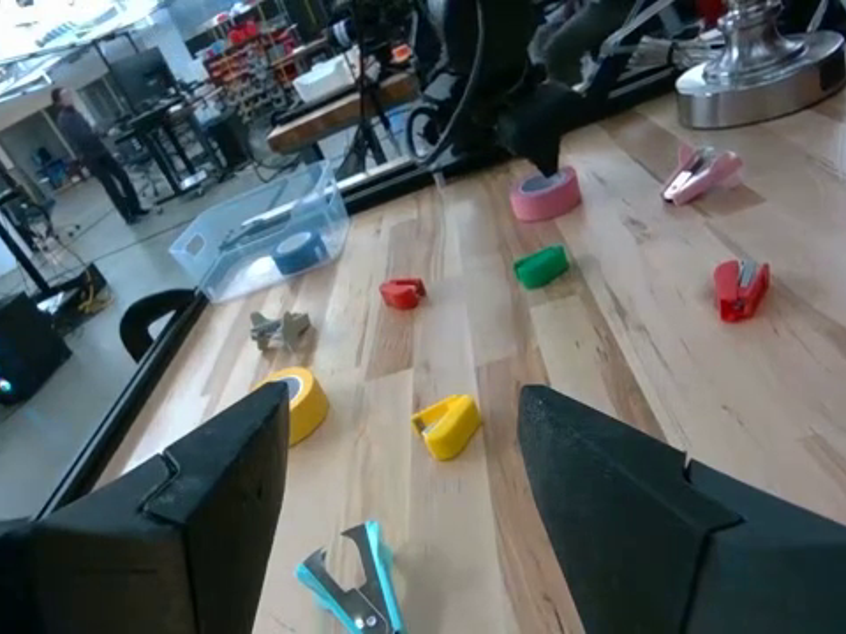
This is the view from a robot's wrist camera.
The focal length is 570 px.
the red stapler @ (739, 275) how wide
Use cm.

Width-wise, the red stapler @ (739, 275) comes in at 2.7 centimeters.

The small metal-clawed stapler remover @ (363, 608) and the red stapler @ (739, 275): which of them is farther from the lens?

For the small metal-clawed stapler remover @ (363, 608) versus the red stapler @ (739, 275), the deeper object is the red stapler.

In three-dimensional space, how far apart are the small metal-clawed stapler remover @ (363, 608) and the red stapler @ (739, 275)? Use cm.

From the small metal-clawed stapler remover @ (363, 608) to the red stapler @ (739, 275) it is 27.4 centimeters.

